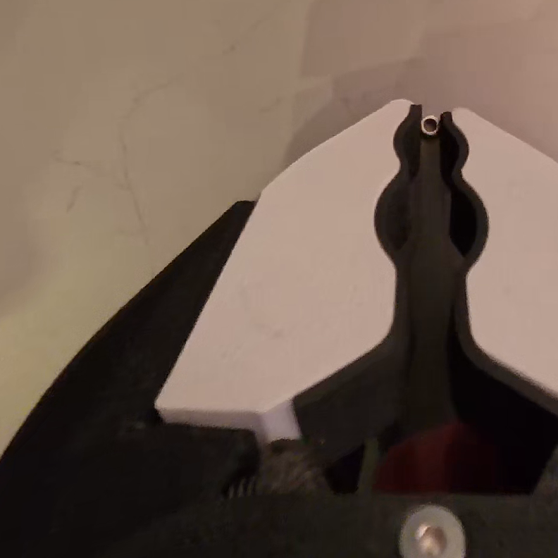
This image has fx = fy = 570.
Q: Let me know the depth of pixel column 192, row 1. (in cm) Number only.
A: 14.8
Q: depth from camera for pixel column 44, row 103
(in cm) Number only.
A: 15.7
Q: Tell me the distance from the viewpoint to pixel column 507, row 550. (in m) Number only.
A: 0.053
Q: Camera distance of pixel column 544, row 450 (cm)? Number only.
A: 7.0
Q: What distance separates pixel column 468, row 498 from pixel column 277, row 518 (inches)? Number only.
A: 0.7
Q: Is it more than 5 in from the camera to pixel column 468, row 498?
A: no
